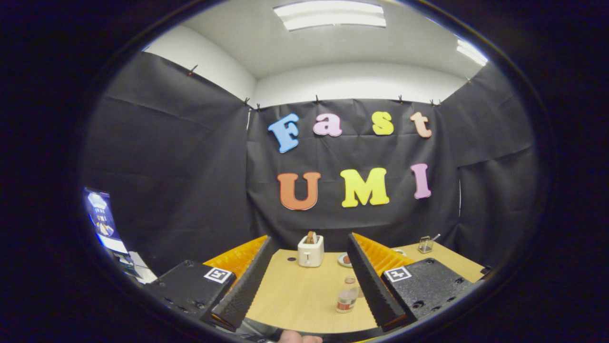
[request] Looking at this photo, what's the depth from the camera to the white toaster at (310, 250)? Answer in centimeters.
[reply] Roughly 73.6cm.
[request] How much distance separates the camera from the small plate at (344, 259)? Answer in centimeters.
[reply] Estimated at 75.8cm.
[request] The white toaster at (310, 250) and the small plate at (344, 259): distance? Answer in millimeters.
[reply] Around 218mm, point to point.
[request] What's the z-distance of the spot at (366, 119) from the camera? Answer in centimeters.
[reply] Its depth is about 117.7cm.
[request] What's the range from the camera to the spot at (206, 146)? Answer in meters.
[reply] Depth: 0.852m.
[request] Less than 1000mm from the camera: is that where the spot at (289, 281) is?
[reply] Yes
